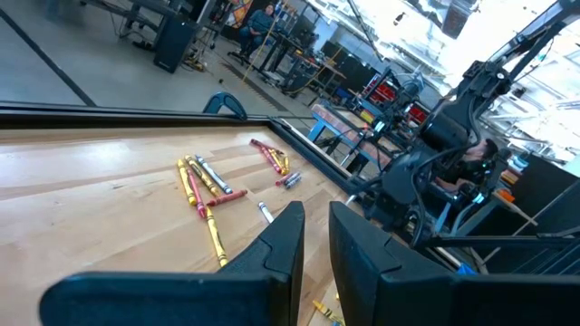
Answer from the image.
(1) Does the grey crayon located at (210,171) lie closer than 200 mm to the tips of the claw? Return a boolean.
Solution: false
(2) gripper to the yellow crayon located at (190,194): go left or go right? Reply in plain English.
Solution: The yellow crayon located at (190,194) is positioned to the gripper's left.
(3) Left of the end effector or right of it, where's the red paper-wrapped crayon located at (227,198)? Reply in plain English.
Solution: In the photo, the red paper-wrapped crayon located at (227,198) is found to the left of the gripper.
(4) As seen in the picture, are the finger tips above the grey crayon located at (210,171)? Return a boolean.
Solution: False.
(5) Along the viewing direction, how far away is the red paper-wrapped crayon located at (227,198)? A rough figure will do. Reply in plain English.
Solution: Measured from the camera, the red paper-wrapped crayon located at (227,198) is 422 mm away.
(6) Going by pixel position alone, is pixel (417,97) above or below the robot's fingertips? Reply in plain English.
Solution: In the image, pixel (417,97) is above the robot's fingertips.
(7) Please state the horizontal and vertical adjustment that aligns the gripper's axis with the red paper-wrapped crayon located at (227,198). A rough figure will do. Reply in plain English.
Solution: The in-plane displacement from the gripper axis to the red paper-wrapped crayon located at (227,198) amounts to 105 mm to the left and 134 mm down.
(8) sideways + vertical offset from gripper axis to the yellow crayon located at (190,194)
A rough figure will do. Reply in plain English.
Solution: The alignment correction needed for the yellow crayon located at (190,194) in the gripper's own frame is 143 mm to the left and 111 mm down.
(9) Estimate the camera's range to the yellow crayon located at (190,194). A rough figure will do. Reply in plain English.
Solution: In this image, the depth of the yellow crayon located at (190,194) is roughly 383 mm.
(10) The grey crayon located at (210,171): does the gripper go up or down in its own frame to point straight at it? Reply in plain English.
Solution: For pointing at the grey crayon located at (210,171), the required vertical shift in gripper coordinates is down.
